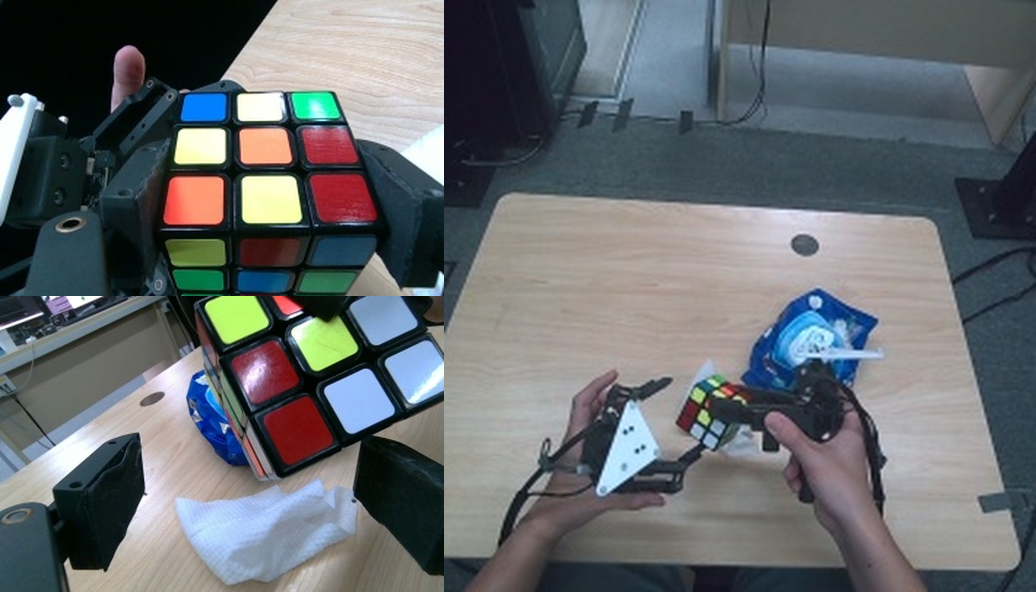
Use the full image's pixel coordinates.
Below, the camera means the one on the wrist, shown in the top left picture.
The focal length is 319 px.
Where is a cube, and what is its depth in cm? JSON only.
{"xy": [263, 193], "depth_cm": 8.3}
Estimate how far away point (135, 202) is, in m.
0.065
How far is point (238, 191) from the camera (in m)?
0.084
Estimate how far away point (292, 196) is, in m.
0.083
